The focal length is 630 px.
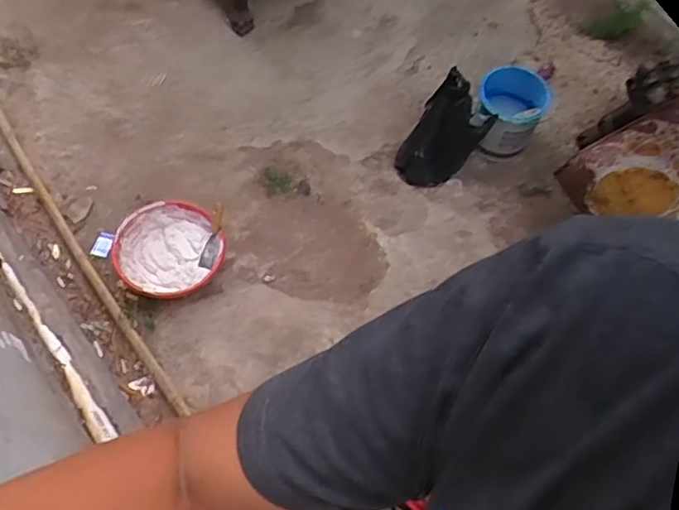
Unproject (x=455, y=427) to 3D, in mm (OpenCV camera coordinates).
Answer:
(46, 69, 252)

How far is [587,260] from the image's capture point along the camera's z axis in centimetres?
24.0

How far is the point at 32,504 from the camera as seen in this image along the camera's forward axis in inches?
11.15

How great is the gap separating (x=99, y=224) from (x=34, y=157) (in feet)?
0.845

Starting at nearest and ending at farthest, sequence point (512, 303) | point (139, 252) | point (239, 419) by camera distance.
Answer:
point (512, 303) < point (239, 419) < point (139, 252)

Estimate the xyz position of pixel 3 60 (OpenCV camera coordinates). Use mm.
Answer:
(-982, -570, 1835)

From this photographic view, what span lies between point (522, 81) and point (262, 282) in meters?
0.931

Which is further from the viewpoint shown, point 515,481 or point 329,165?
point 329,165

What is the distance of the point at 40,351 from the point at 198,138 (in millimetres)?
727

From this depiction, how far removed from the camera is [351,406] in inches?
11.26

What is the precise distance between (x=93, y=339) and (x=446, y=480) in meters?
1.353

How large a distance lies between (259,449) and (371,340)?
0.075 m

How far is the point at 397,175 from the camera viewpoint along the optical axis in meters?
1.767

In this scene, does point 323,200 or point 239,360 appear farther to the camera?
point 323,200

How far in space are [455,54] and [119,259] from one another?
4.072 ft

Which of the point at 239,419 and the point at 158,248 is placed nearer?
the point at 239,419

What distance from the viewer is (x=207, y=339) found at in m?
1.499

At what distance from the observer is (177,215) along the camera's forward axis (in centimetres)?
159.6

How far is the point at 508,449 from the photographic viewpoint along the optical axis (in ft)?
0.805

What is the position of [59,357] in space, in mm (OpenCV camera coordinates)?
(-628, 229, 1406)

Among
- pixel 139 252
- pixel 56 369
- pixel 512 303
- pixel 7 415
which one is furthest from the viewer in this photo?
pixel 139 252

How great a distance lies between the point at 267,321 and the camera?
1522 mm

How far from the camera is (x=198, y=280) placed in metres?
1.520
